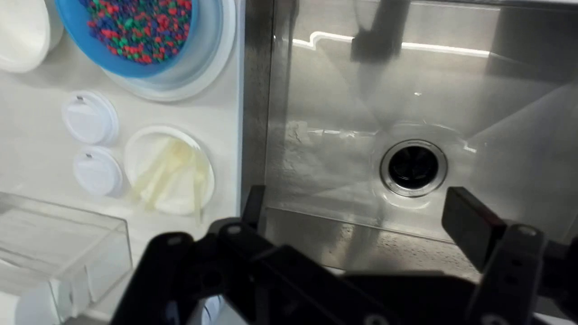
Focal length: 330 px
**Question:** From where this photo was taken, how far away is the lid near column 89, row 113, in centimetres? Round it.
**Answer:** 50 centimetres

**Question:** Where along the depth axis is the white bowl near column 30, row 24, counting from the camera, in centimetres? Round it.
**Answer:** 46 centimetres

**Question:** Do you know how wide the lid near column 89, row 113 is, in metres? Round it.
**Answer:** 0.09 metres

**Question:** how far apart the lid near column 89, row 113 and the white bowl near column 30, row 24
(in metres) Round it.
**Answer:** 0.14 metres

